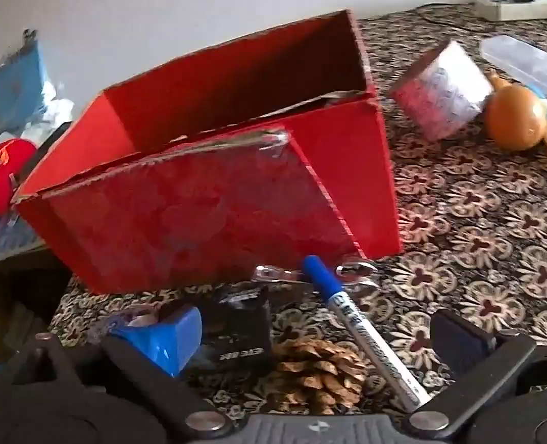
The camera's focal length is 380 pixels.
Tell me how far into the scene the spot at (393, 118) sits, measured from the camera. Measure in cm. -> 37.0 centimeters, roughly.
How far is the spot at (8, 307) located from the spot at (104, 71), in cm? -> Approximately 84.7 centimeters.
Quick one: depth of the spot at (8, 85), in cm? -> 75.2 centimeters, roughly.
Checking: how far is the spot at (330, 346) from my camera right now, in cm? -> About 19.1 centimeters.
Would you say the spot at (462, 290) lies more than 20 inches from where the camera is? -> no
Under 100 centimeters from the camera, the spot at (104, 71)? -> yes
